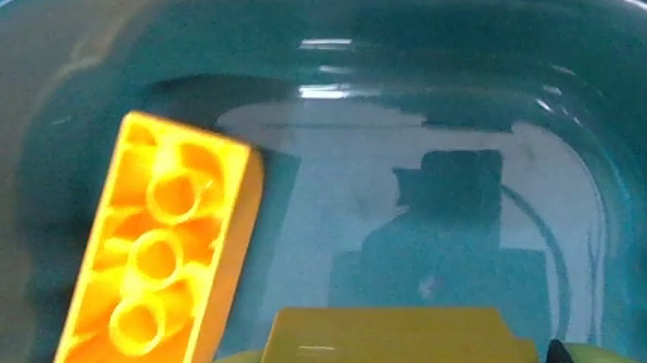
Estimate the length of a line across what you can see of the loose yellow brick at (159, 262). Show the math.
Actual span ≈ 3.6 cm
Edges: (87, 242), (236, 285)
Apparent span = √((236 - 87)² + (285 - 242)²) = 155 px
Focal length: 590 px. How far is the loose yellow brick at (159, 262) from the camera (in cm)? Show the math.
Depth = focal length · actual span / apparent span = 590 · 3.6 / 155 = 13.7 cm
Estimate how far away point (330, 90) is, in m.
0.15
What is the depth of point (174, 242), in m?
0.14
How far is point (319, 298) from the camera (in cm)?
15.5
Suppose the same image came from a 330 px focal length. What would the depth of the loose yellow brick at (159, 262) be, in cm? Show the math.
Depth = focal length · actual span / apparent span = 330 · 3.6 / 155 = 7.7 cm
